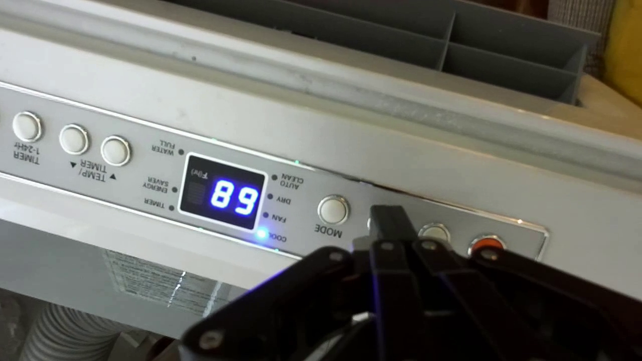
### Distance between the MODE button at x=332, y=209 and the lit display at x=223, y=193 please
Use mm.
Best guess: 56 mm.

### What distance separates the spot at pixel x=197, y=152 from the camera? Use mm.
Its depth is about 184 mm.

### How far from the spot at pixel x=416, y=153 is the spot at pixel x=59, y=249? Use mm.
roughly 247 mm

### Find the distance between the MODE button at x=332, y=209 and the camera. Use mm.
Depth: 182 mm.

### Tell me if the lit display at x=223, y=193 is nearer to the camera than 110 mm. Write 1 for yes and 0 for no.
0

### Judging from the image, how far is the spot at pixel x=197, y=152 from the spot at pixel x=348, y=166? Use mm.
Somewhere around 76 mm.

### How far is the spot at pixel x=236, y=195 away from the spot at pixel x=198, y=217? Use mm.
Around 24 mm, point to point.

